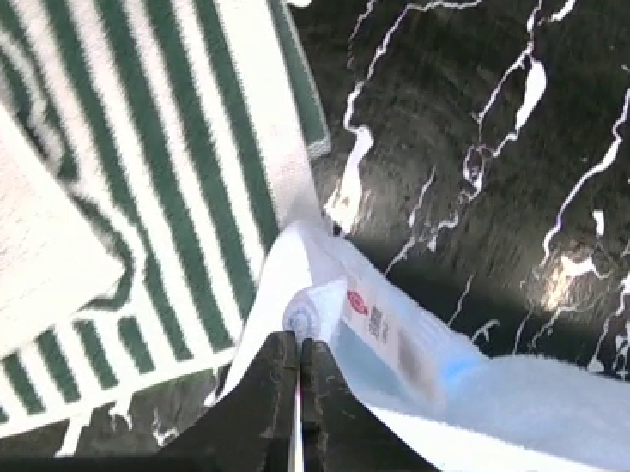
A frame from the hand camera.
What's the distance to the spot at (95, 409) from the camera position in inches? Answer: 10.8 in
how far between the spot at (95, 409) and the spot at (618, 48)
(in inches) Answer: 10.1 in
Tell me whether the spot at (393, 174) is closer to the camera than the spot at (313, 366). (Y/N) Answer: N
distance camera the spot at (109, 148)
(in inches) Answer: 9.4 in
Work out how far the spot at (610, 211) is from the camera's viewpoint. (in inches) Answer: 11.2 in
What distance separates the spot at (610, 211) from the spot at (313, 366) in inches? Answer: 8.2 in
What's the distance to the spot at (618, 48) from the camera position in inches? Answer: 10.5 in
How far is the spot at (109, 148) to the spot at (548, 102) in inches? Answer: 6.7 in
